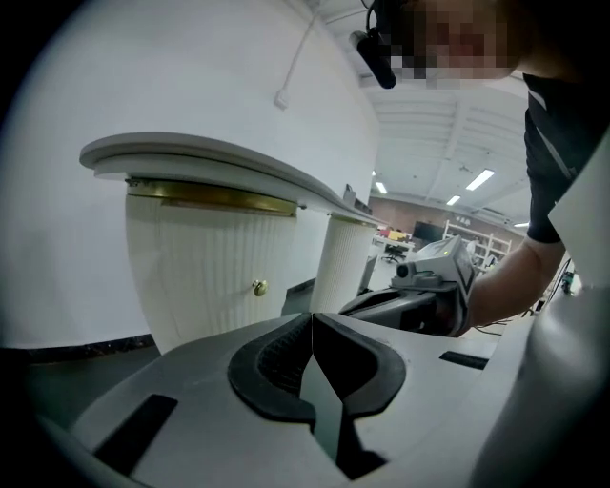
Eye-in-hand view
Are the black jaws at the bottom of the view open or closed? Tips together, so closed
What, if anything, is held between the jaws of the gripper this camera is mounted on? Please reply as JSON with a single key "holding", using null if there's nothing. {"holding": null}
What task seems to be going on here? Unclear; perhaps handling a hand-held gripper near a white cabinet
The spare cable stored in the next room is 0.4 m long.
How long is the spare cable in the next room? 0.4 m
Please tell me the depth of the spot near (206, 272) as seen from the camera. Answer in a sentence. The depth is 16.1 cm.
